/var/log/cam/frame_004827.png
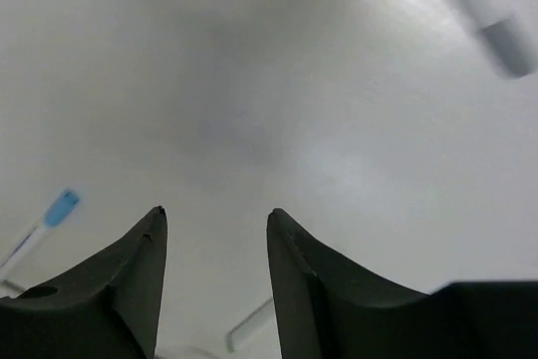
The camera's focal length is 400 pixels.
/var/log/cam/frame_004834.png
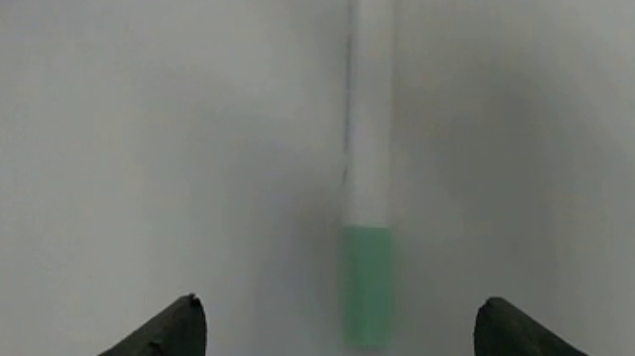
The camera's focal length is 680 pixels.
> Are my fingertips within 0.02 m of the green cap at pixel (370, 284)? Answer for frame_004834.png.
No.
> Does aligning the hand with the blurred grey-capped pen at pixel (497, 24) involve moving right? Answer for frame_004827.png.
Yes.
